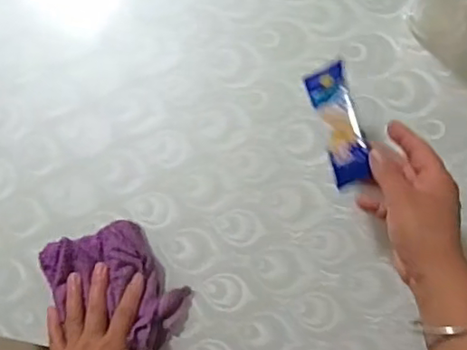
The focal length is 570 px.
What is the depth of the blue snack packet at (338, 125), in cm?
52.1
